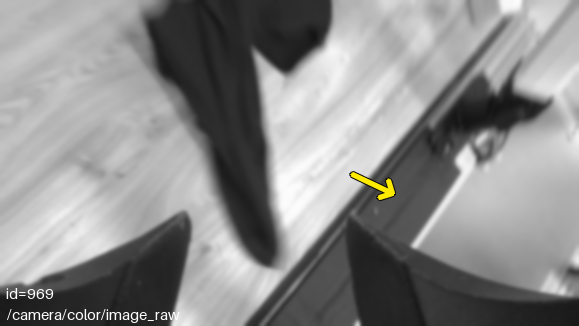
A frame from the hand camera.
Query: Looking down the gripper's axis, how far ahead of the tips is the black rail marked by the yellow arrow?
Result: About 25.0 cm.
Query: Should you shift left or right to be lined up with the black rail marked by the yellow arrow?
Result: Right.
